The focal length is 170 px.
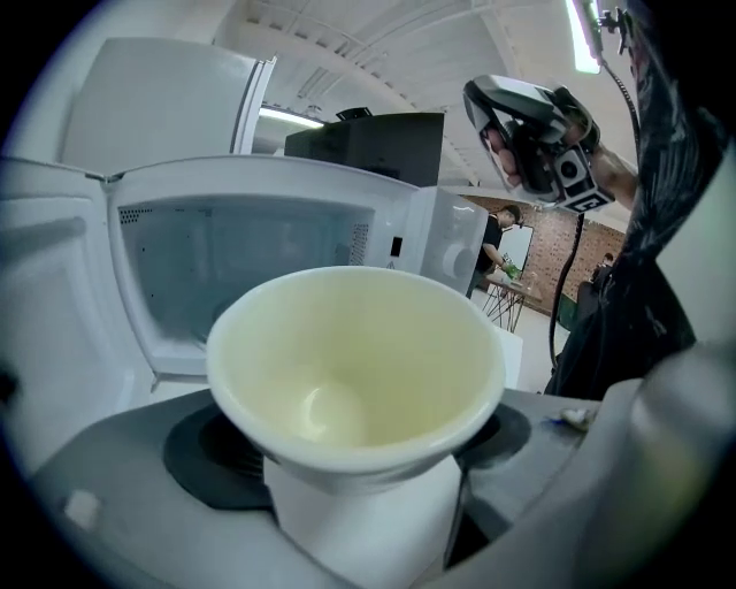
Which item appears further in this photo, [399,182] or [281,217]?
[281,217]

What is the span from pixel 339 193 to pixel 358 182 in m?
0.02

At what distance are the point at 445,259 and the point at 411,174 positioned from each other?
3.112 feet

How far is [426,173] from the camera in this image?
83.9 cm

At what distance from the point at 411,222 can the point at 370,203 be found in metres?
0.05

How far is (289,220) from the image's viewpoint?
38.0 cm

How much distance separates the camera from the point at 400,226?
19.2 centimetres

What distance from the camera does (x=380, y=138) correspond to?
0.86 metres

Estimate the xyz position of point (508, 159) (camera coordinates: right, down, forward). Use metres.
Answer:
(0.131, -0.125, 0.112)

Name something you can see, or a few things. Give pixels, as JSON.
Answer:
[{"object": "cup", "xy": [358, 369]}]

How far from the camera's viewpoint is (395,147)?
84.8 centimetres

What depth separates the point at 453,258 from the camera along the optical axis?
0.593 feet

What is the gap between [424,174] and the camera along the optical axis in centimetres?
84.3

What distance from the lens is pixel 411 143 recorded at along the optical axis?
807mm

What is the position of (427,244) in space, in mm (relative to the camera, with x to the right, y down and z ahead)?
(62, -51, 177)

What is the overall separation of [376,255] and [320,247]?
10.84 inches
